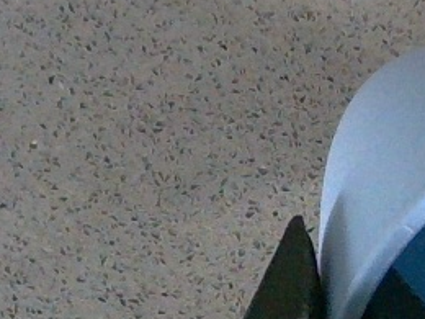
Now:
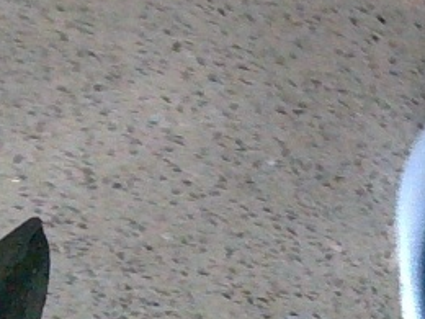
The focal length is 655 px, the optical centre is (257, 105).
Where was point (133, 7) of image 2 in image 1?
[14, 48]
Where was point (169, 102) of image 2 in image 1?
[46, 128]
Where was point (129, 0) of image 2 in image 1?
[10, 42]
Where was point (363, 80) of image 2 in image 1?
[210, 99]
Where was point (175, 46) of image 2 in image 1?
[50, 79]
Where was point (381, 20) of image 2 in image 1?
[223, 47]
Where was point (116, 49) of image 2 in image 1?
out of view
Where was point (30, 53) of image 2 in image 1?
out of view
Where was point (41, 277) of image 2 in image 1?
on the gripper
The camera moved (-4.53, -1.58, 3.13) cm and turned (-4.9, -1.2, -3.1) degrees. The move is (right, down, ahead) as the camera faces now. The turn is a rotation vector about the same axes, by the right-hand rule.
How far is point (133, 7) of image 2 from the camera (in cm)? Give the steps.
Match in image 1: (14, 48)
Lens distortion: small
With the camera's turn undone = (14, 48) rotated by (4.9, 1.2, 3.1) degrees = (32, -21)
Disparity in x = 32 − 133 = -101 px
Pixels from centre = 32 − 257 = -225 px
Depth = (focal length × move right − pixels from centre × move ahead) / disparity = (655 × (-4.53) − (-225) × 3.13) / (-101) = (-2967.15 − (-704.25)) / (-101) = -2262.9 / (-101) = 22.4 cm
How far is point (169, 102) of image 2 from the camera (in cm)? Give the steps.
Match in image 1: (46, 128)
Lens distortion: small
With the camera's turn undone = (46, 128) rotated by (4.9, 1.2, 3.1) degrees = (61, 61)
Disparity in x = 61 − 169 = -108 px
Pixels from centre = 61 − 257 = -196 px
Depth = (focal length × move right − pixels from centre × move ahead) / disparity = (655 × (-4.53) − (-196) × 3.13) / (-108) = (-2967.15 − (-613.48)) / (-108) = -2353.67 / (-108) = 21.8 cm
